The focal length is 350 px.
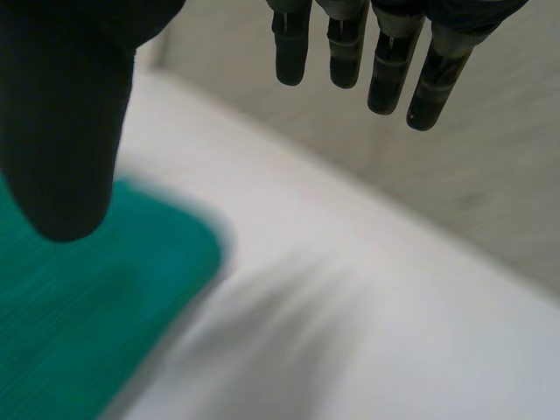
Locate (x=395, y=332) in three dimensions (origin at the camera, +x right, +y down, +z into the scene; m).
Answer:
(0.111, 0.117, 0.319)

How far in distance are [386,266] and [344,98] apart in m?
0.35

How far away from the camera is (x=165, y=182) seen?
17.19 inches

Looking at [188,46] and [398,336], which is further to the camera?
[188,46]

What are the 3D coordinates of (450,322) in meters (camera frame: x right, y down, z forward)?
(0.187, 0.125, 0.370)

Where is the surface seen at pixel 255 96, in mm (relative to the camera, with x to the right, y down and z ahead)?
(-47, -239, 744)

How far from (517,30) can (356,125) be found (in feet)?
0.87

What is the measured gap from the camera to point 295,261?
14.23 inches

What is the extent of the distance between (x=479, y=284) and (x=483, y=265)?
7.0 centimetres

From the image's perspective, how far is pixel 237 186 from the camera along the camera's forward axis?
476 millimetres

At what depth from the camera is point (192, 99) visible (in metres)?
0.73

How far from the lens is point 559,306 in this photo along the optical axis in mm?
493

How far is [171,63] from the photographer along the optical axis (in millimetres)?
862

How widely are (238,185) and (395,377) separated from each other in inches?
11.91

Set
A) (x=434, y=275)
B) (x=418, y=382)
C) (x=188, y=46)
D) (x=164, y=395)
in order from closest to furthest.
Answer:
(x=164, y=395) → (x=418, y=382) → (x=434, y=275) → (x=188, y=46)

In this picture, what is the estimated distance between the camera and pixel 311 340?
0.28m

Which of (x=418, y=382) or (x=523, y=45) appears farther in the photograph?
(x=523, y=45)

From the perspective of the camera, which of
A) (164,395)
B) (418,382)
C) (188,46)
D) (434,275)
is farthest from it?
(188,46)

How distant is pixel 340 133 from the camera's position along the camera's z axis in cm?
65.4

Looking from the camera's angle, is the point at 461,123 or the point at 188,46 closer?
the point at 461,123

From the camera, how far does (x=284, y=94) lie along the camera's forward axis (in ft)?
2.31

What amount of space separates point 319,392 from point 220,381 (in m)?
0.07

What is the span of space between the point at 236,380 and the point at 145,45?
82.2cm
